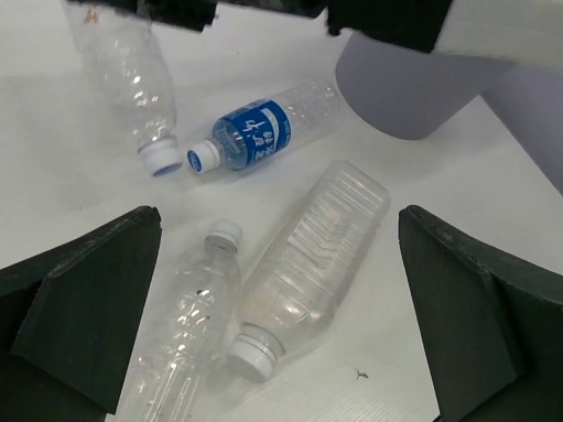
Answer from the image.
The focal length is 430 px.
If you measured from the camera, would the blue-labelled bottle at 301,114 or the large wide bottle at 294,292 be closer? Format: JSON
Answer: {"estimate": "large wide bottle"}
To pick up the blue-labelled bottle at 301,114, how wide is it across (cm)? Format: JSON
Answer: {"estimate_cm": 6.1}
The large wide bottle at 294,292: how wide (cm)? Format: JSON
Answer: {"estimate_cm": 7.7}
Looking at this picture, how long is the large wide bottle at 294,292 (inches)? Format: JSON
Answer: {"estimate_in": 8.9}
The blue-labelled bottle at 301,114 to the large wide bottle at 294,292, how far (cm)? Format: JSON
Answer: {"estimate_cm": 25.1}
